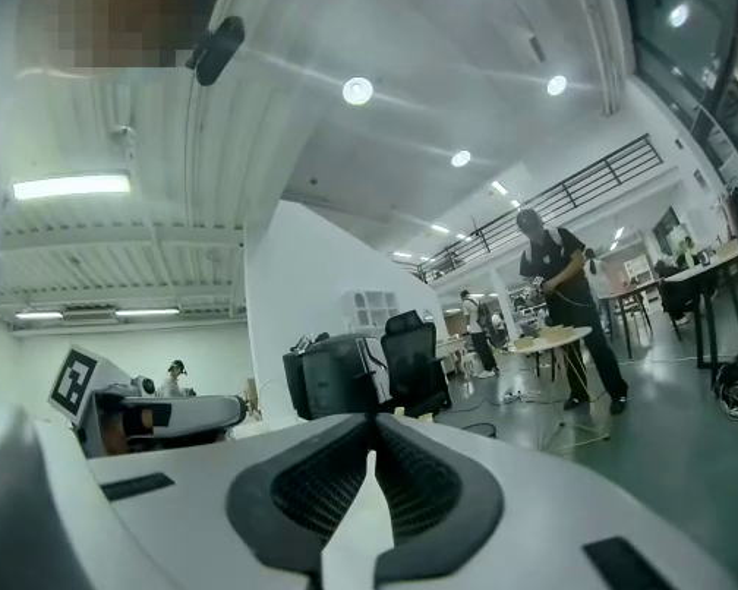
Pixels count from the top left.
How far does the camera sit from the point at (186, 180), in m? Just the number. Answer: 1.58
Give the depth of the point at (205, 135) relative to the camera. Measure in m. Just the number. Answer: 1.28
Can you see whether the point at (390, 277) or the point at (476, 198) is farther from the camera? Answer: point at (476, 198)
Say which is more distant from the camera: the point at (400, 117) or the point at (205, 192). Answer: point at (400, 117)
